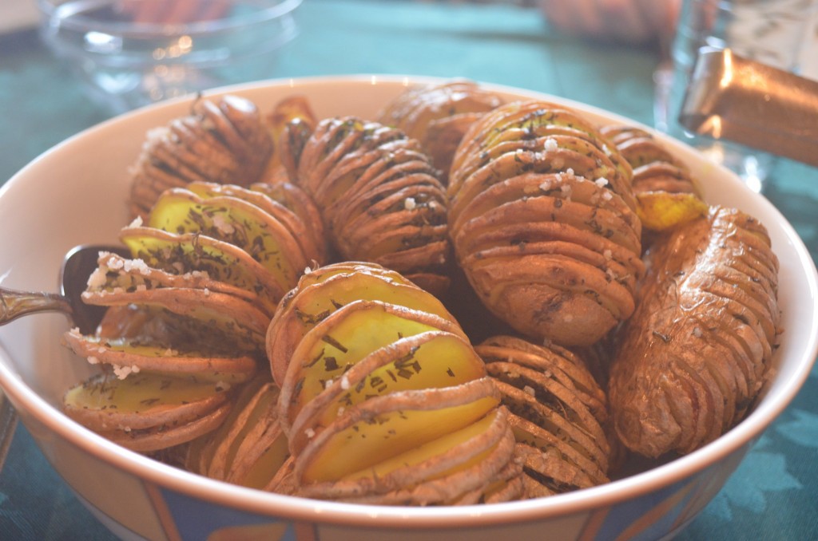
What distance is the hasselback potato at (696, 335) from the camera at (cm)? No need to be exact. Just the number.
30

What distance is the potato slice at (434, 468) from the camera at (cm)? No need to be exact. Just the number.
25

What distance is the spot at (216, 337) from the camera at (cm)? No need to be exact. Just the number.
32

